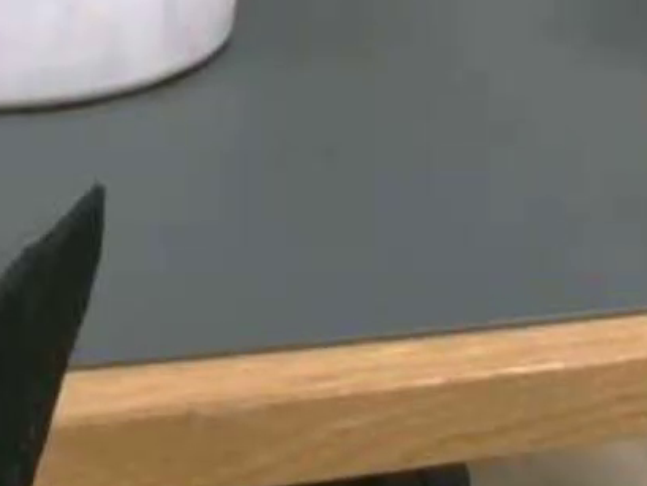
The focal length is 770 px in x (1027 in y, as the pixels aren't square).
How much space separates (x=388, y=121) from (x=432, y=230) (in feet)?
0.26

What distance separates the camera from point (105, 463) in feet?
0.70

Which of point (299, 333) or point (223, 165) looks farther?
point (223, 165)

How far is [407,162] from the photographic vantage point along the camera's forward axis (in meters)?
0.32

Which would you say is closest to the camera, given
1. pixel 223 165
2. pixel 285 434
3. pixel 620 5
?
pixel 285 434

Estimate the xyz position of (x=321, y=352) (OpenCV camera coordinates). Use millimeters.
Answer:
(0, 24, 229)

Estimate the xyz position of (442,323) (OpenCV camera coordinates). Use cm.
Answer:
(3.7, 1.9, 23.8)

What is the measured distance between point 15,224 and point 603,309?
200 millimetres

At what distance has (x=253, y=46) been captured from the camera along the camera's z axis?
0.42 metres

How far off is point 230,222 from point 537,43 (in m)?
0.23

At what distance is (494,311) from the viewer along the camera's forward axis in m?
0.24

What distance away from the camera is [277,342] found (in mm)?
228

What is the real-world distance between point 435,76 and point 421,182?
0.324 feet

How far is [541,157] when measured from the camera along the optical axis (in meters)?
0.32

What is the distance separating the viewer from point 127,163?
0.31 m

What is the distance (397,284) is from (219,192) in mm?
80

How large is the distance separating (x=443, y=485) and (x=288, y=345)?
108.7 cm

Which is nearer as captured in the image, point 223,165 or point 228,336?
point 228,336

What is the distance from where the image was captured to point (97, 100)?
1.165 feet

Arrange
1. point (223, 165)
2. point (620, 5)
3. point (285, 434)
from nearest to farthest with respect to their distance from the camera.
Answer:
1. point (285, 434)
2. point (223, 165)
3. point (620, 5)

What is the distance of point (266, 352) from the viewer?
227 mm

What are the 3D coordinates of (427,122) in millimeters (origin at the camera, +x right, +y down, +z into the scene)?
(47, -41, 347)
